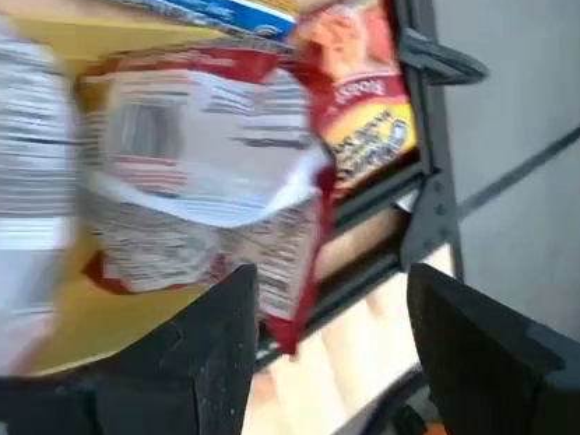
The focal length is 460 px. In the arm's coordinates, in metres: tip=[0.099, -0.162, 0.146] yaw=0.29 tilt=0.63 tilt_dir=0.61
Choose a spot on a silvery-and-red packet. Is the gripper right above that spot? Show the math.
Silvery-and-red packet: pixel (201, 171)
Where the gripper would land: (240, 236)
Offset right in the picture ≈ -0.006 m
Offset up in the picture ≈ 0.021 m
Picture right, in the arm's axes = (cos(yaw), sin(yaw)) = (cos(0.29), sin(0.29)) = (0.958, 0.286)
Picture up, in the arm's axes = (-sin(yaw), cos(yaw)) = (-0.286, 0.958)
Move = offset right * picture right + offset up * picture up = -0.006 * (0.958, 0.286) + 0.021 * (-0.286, 0.958) = (-0.012, 0.018) m
Goal = tip + move = (0.099, -0.162) + (-0.012, 0.018) = (0.087, -0.144) m
Length of the move = sqrt((-0.012)^2 + 0.018^2) = 0.022 m
Lined up (within 0.02 m)? 0.022 >= 0.02, so no
